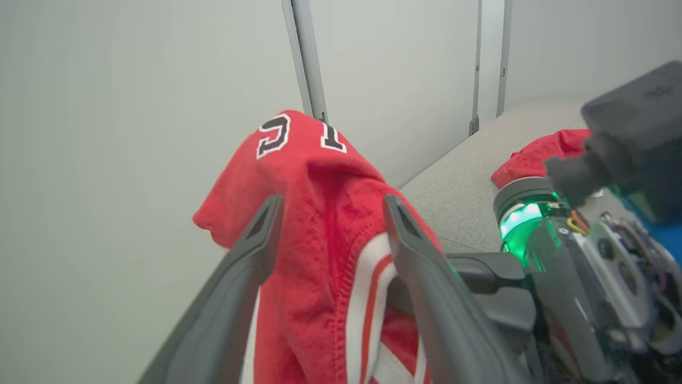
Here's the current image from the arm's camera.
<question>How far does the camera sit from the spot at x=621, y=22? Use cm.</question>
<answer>87.8</answer>
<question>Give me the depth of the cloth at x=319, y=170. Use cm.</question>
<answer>11.9</answer>
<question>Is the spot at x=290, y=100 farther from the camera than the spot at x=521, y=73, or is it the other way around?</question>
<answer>spot at x=521, y=73</answer>
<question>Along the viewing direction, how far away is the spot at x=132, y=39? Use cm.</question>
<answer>38.7</answer>
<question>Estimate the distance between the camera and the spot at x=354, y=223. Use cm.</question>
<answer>11.0</answer>
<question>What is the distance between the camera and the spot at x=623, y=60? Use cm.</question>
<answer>91.3</answer>
